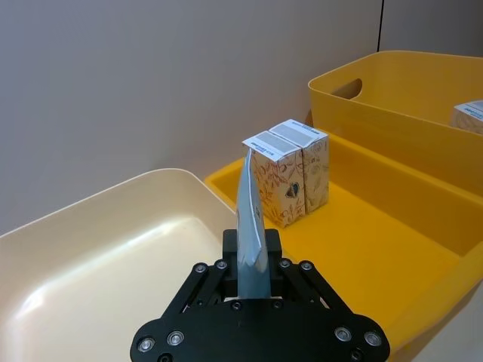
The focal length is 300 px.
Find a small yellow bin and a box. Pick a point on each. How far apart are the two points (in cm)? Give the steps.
Small yellow bin: at (388, 102), depth ≈ 51.8 cm
Box: at (277, 166), depth ≈ 29.8 cm
Gap across the image ≈ 25.5 cm
Depth gap = 51.8 − 29.8 = 22.0 cm
Total distance = √(gap across the image² + depth gap²) = √(25.5² + 22.0²) = 33.7 cm
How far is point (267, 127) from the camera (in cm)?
43.4
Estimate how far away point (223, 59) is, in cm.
35.1
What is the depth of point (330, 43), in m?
0.43
